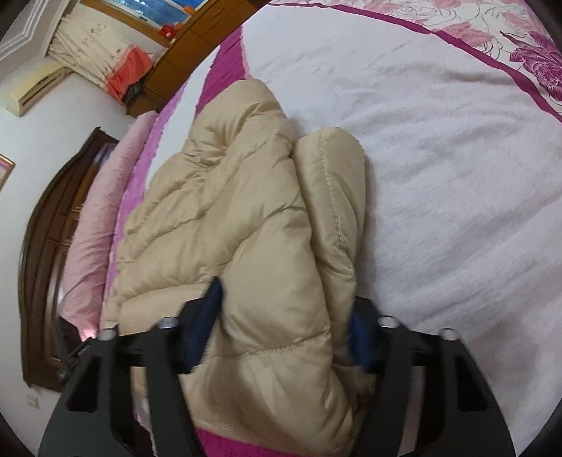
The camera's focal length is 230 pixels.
Input: Distance from camera to point x=370, y=105 minus distance to point x=246, y=231: what is it (cm)?
Output: Close to 3.3cm.
Input: depth of point x=375, y=276
(in cm)
Output: Around 11.0cm.
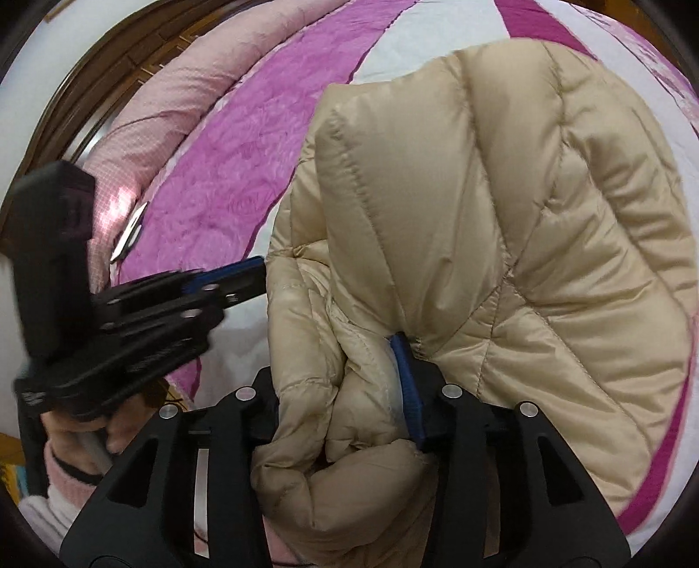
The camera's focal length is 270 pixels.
Input: Distance from camera to point x=276, y=327 minus distance to point x=451, y=168: what is it (cm)?
Output: Close to 2.0cm.
Input: depth of point x=257, y=315
(in cm)
Output: Around 23.3cm.
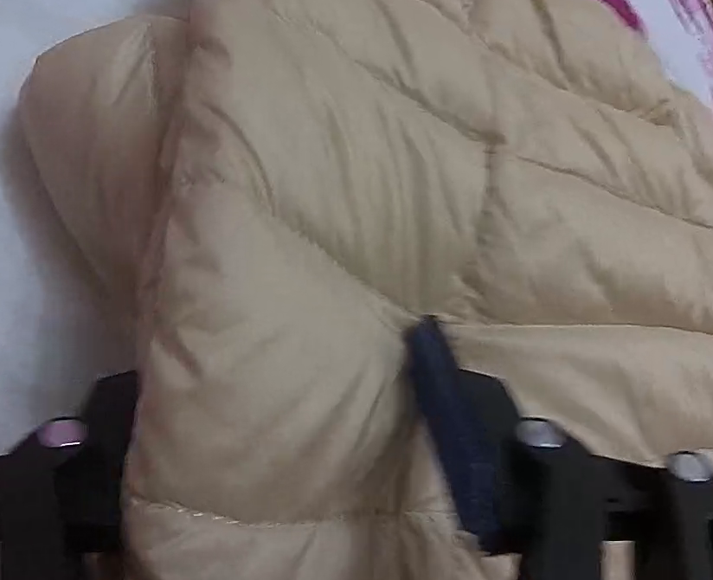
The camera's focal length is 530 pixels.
Input: Distance from camera to point x=542, y=49 minus distance to point x=278, y=247: what is it (cm)?
Output: Close to 7.8cm.
Input: depth of point x=55, y=178
(in cm)
Output: Around 11.2cm.
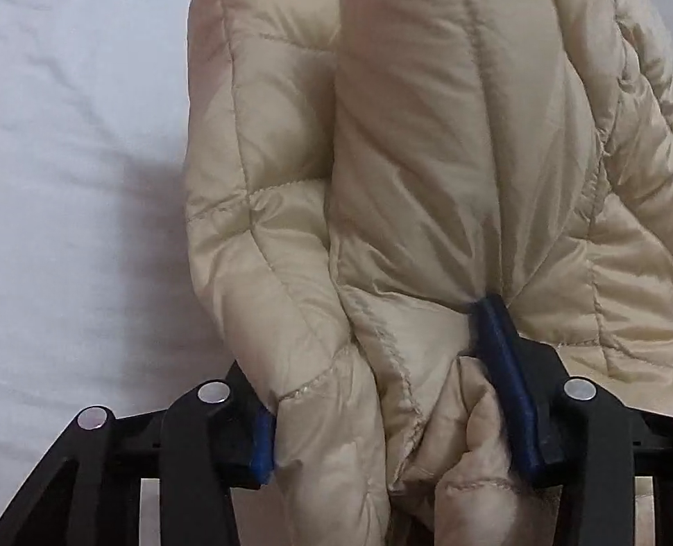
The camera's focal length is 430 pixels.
Input: Distance from camera to point x=171, y=24 minus distance to point x=130, y=122: what is it (cm)?
Output: Close to 4.1cm.
Input: depth of point x=488, y=350
(in cm)
Output: Around 9.7cm.
